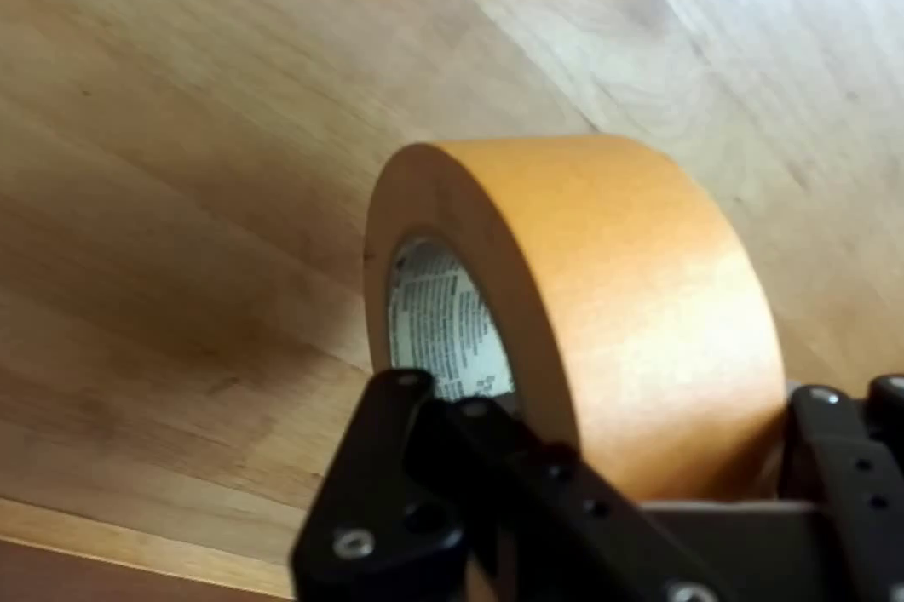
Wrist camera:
How much does the orange masking tape roll @ x=564, y=289 measure along its longest side?
Options: 12 centimetres | 6 centimetres
12 centimetres
Estimate how far from the lens the orange masking tape roll @ x=564, y=289 is.
Options: 11 centimetres | 6 centimetres
11 centimetres
